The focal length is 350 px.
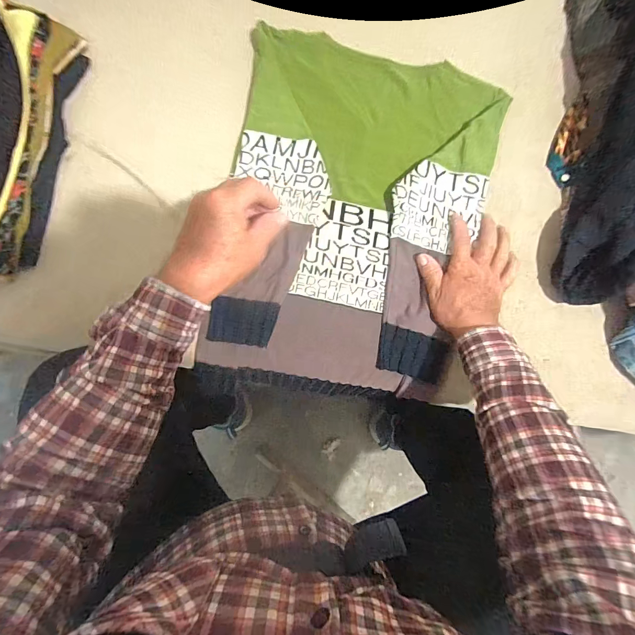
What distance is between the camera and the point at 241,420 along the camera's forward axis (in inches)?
30.13

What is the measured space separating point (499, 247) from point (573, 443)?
26.3 centimetres

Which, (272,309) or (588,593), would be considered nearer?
(588,593)

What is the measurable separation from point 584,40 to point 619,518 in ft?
2.013

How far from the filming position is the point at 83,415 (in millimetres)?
279

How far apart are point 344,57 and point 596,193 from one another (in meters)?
0.394

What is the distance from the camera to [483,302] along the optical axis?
442mm

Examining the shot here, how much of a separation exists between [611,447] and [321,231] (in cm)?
91.9

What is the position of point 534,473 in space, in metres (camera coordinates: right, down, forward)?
(0.195, 0.140, 0.311)

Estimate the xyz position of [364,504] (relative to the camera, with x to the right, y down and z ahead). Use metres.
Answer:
(0.112, 0.446, 0.826)

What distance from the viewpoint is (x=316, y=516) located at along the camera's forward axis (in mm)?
360

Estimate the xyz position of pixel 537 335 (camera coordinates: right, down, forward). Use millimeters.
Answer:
(321, 26, 505)

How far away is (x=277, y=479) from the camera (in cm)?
79.9

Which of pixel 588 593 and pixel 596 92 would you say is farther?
pixel 596 92

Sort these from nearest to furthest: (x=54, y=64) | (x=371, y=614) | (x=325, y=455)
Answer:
1. (x=371, y=614)
2. (x=54, y=64)
3. (x=325, y=455)

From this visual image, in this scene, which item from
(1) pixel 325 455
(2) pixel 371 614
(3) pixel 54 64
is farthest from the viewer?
(1) pixel 325 455

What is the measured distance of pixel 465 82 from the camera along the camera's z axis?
19.52 inches

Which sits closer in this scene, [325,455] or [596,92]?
[596,92]

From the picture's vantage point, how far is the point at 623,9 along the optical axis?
44.3cm

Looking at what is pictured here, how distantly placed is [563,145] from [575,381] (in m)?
0.347

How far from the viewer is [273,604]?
0.206 meters

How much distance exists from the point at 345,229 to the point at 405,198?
9.1cm

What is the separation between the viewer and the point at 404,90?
0.492m
